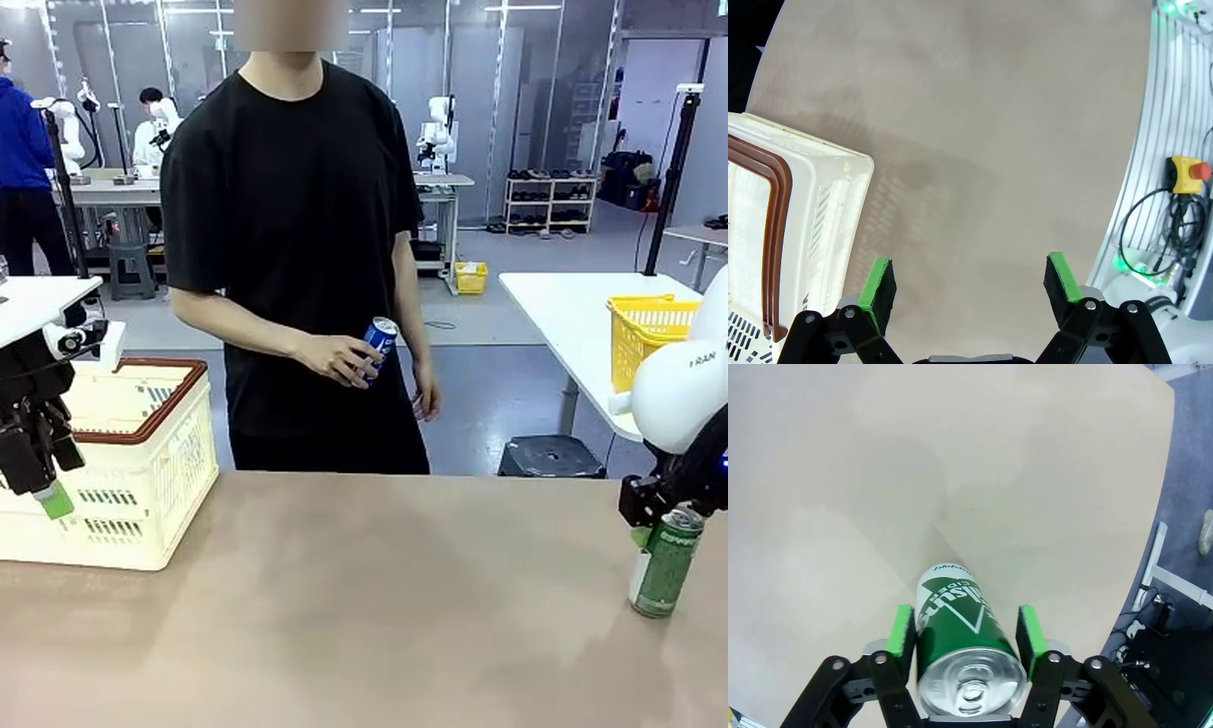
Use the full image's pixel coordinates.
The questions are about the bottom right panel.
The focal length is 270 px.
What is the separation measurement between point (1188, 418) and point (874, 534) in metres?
1.696

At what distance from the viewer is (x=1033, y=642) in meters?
0.112

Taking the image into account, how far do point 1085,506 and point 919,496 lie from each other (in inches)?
5.93

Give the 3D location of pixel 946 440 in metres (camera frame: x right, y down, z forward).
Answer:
(-0.021, -0.092, 0.214)

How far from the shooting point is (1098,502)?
0.240m

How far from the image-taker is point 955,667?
0.346 feet

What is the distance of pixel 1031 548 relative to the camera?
24.4cm

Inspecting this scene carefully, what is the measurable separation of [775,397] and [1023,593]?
0.310 m

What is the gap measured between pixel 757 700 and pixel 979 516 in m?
0.394

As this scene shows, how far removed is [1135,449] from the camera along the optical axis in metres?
0.231

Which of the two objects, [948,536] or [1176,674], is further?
[1176,674]

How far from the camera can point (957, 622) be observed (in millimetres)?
125

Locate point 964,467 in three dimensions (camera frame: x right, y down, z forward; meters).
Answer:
(-0.006, -0.070, 0.221)

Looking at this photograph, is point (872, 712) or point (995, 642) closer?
point (995, 642)

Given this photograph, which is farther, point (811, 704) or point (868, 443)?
point (868, 443)

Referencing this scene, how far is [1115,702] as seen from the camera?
7.4 cm

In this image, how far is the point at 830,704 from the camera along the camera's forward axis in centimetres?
7.6

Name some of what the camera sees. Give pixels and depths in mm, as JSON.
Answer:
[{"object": "can", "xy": [958, 629], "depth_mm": 120}, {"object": "tan worktop", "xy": [843, 478], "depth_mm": 212}]
